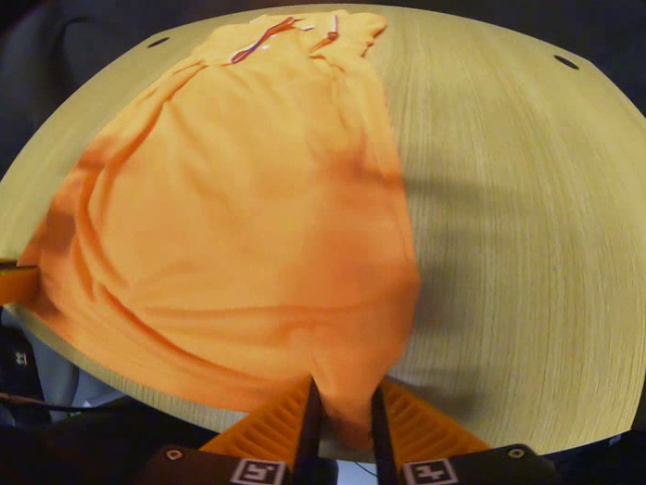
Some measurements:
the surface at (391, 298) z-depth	139 mm.
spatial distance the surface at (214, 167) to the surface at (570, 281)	241 mm.
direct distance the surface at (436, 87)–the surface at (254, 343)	270 mm.
